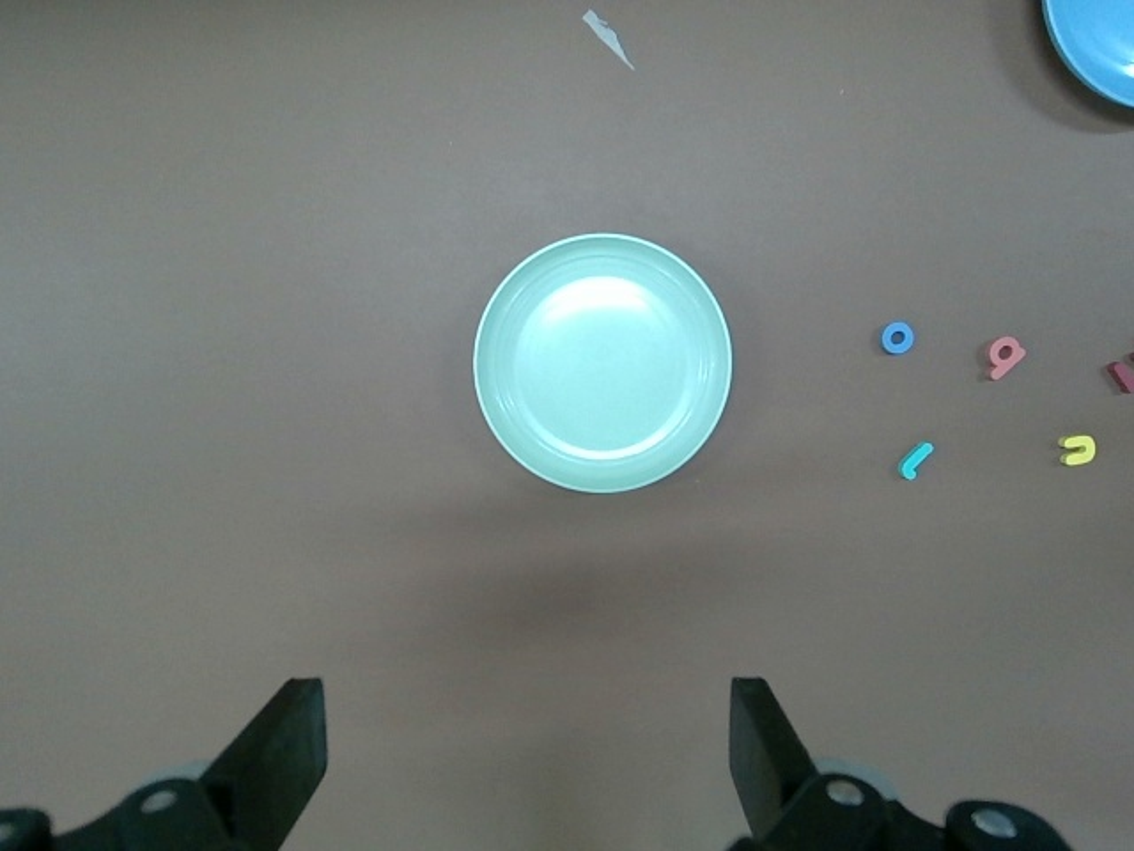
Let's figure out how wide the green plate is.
7.8 inches

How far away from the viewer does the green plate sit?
21.5 inches

